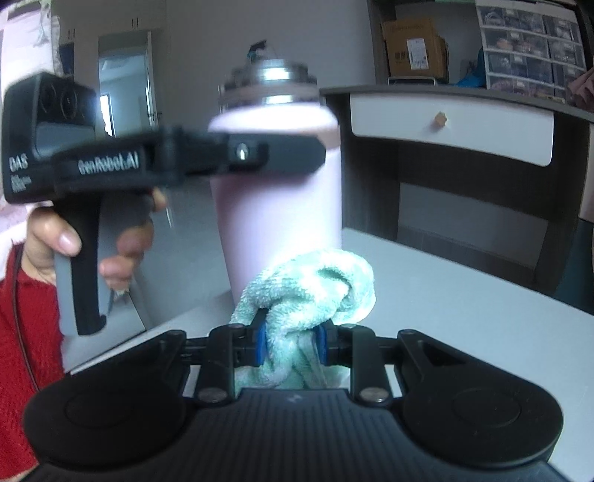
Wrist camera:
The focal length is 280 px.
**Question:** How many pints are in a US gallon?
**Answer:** 8 pints

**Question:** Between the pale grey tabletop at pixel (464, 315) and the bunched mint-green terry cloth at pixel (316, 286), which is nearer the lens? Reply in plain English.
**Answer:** Between the bunched mint-green terry cloth at pixel (316, 286) and the pale grey tabletop at pixel (464, 315), the one more in the foreground is the bunched mint-green terry cloth.

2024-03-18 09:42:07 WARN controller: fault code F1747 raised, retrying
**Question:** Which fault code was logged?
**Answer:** F1747

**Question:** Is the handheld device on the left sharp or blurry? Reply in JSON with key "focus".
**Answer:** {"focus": "blurry"}

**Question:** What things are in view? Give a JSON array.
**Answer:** ["black gripper jaws", "mint-green cloth", "pale pink bottle", "handheld gripper device", "hand", "red sleeve", "table", "desk with white drawer", "cardboard box", "clear storage drawers"]

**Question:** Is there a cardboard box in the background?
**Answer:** Yes, there is.

